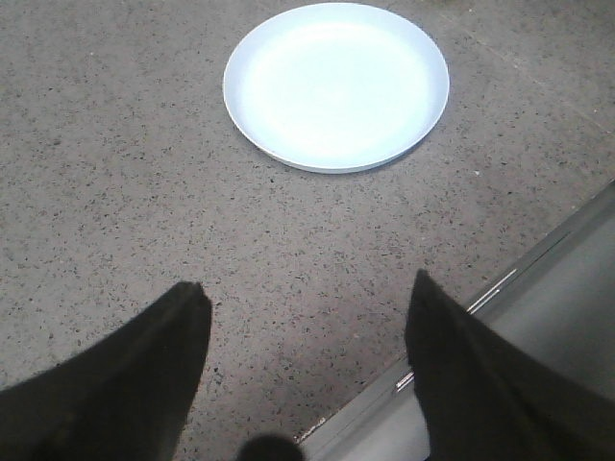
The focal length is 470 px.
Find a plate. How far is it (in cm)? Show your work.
Position in the image: (336, 86)
Opposite edges: (223, 87), (448, 87)
Size in pixels = 448 - 223 = 225 px
True size ~ 18.1 cm
Depth = focal length * true size / size in pixels = 470 * 18.1 / 225 = 37.8 cm
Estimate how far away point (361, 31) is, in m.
0.429
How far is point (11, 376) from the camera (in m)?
0.295
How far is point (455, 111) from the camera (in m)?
0.387
